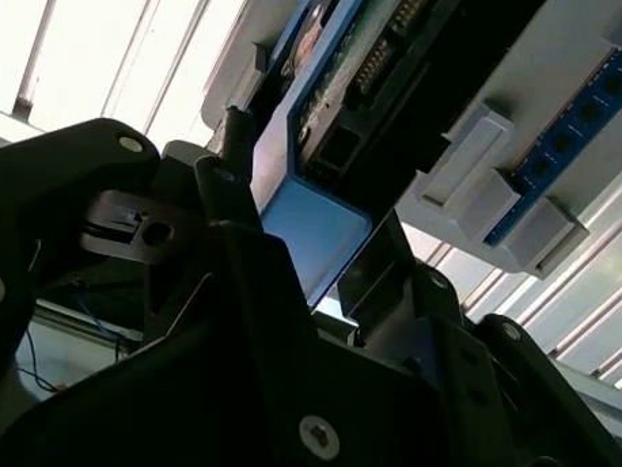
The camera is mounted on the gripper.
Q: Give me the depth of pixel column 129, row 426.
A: 2.4 inches
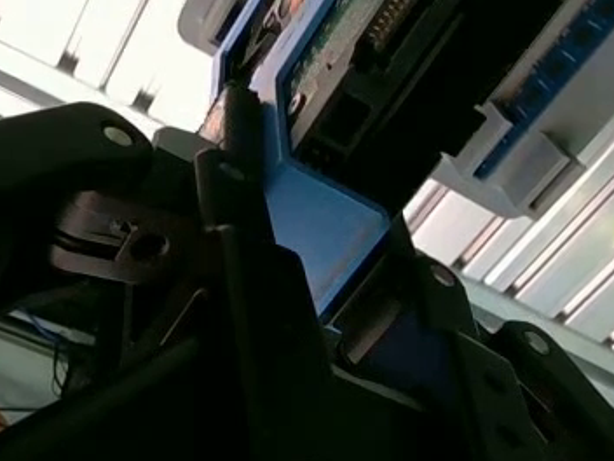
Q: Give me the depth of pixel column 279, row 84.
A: 6.0 inches
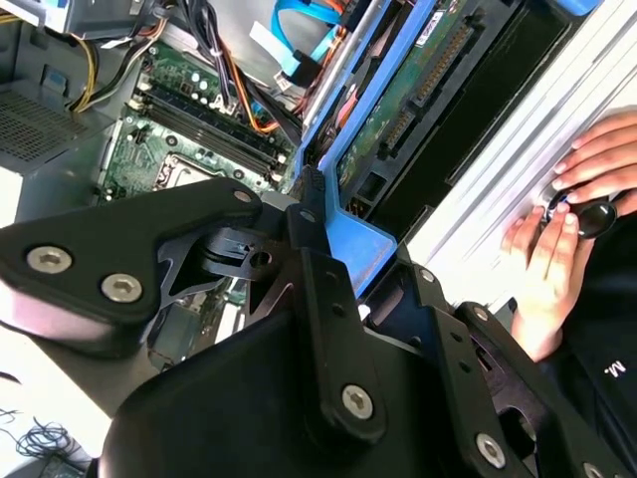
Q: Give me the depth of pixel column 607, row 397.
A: 20.6 inches
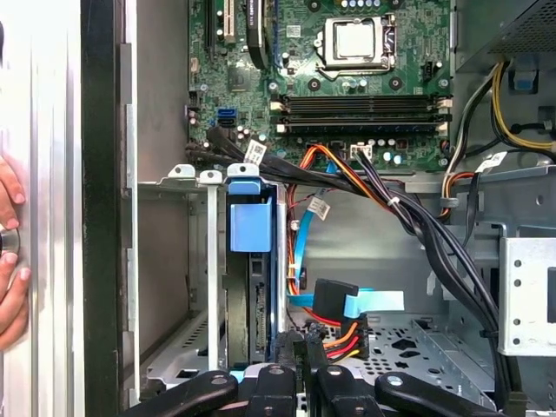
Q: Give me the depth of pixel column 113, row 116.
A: 6.8 inches
